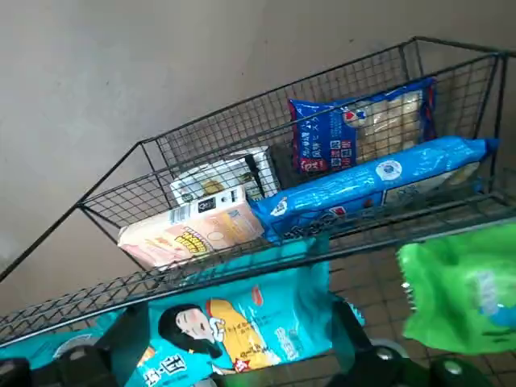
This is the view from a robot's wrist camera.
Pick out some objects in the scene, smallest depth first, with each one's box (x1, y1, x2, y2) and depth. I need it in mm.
1. green snack bag: [398, 223, 516, 355]; 117 mm
2. blue cookie package: [0, 235, 342, 387]; 138 mm
3. teal snack bag: [0, 327, 103, 369]; 182 mm
4. blue cookie package: [250, 136, 497, 243]; 303 mm
5. blue cookie package: [289, 78, 435, 173]; 425 mm
6. black wire basket: [0, 37, 516, 385]; 431 mm
7. blue snack bag: [289, 100, 356, 173]; 431 mm
8. white green package: [170, 147, 279, 205]; 465 mm

